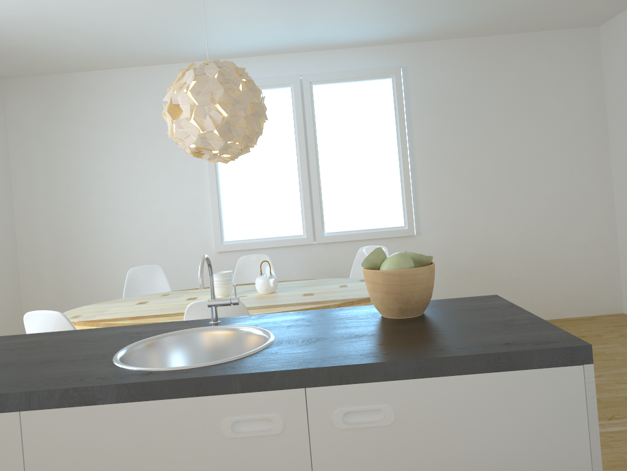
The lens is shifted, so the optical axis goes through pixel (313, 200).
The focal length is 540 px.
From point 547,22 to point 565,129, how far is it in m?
0.99

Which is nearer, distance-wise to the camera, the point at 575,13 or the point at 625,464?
the point at 625,464

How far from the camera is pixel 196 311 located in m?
2.42

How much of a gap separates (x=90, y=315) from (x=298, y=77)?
2.85 metres

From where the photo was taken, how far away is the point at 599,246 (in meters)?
5.09

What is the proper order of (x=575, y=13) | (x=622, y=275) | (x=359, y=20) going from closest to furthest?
(x=359, y=20)
(x=575, y=13)
(x=622, y=275)

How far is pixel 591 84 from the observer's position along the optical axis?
5.09m

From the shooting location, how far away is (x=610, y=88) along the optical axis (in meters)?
4.99

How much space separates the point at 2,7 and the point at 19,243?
2471mm

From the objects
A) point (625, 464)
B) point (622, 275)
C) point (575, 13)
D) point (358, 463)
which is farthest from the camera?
point (622, 275)

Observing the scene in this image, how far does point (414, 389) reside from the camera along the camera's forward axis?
1.13 m

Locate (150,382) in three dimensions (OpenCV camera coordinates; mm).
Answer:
(-339, 379, 1131)

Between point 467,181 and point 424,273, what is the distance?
3824mm

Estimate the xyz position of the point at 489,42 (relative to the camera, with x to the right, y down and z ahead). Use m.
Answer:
(1.66, -1.50, 5.10)

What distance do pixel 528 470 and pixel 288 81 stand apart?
14.2ft

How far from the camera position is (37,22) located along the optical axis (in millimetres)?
3785

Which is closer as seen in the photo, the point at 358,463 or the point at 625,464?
the point at 358,463

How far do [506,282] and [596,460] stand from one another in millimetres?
4171

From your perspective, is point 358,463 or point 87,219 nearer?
point 358,463

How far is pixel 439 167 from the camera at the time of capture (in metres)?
5.10

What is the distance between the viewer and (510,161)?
5.10 m

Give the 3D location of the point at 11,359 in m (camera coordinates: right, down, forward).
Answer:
(-0.79, 0.41, 1.42)

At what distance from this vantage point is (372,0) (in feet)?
12.8
